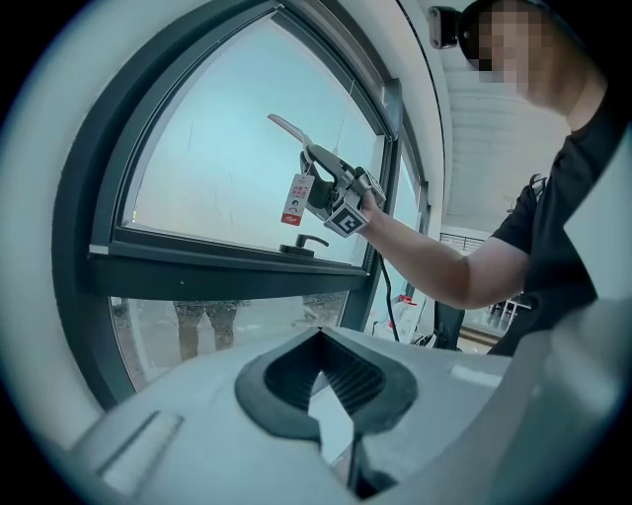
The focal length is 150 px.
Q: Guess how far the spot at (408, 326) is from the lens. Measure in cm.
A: 141.6
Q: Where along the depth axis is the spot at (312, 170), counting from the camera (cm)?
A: 26.6
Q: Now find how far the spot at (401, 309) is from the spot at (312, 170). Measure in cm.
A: 159.0
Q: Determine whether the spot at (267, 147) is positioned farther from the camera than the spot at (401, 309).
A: no
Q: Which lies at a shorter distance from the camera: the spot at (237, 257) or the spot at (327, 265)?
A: spot at (237, 257)
